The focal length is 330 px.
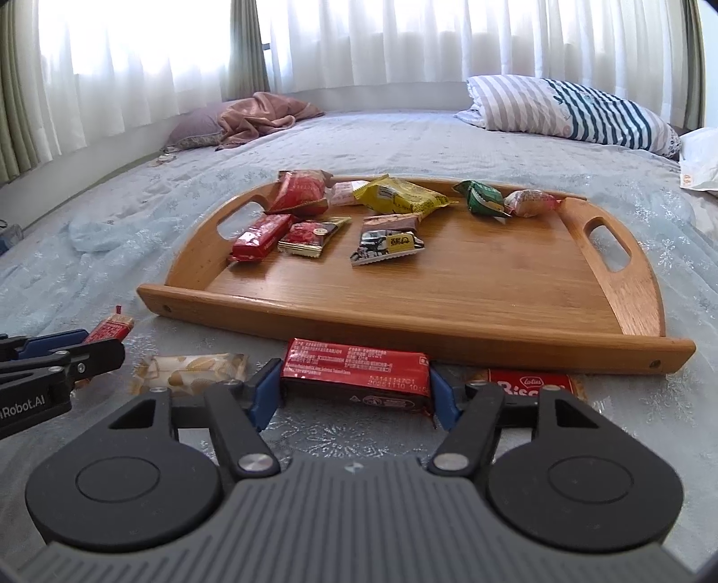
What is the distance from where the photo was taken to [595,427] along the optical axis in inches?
2.33

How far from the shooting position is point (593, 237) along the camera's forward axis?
0.837 feet

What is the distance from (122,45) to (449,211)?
48.29 inches

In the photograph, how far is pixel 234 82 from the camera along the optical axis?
4.281 feet

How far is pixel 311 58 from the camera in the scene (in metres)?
1.382

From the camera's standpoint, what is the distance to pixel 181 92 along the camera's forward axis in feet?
3.474

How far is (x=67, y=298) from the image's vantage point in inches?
9.31

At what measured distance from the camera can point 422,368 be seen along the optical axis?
0.425 feet

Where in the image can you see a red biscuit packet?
(534, 385)

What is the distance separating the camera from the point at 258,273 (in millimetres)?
251

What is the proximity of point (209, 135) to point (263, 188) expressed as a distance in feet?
2.869

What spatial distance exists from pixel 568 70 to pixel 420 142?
1.122 m

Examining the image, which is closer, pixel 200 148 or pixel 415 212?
pixel 415 212

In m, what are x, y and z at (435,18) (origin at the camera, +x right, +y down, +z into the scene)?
(0.365, -1.207, 1.123)

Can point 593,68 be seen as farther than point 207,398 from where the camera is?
Yes

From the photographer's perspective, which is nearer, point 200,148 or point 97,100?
point 97,100

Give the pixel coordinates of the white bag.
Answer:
(700, 157)

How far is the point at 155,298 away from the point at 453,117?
1290 mm

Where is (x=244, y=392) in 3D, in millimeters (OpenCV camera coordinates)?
(-35, 34, 98)
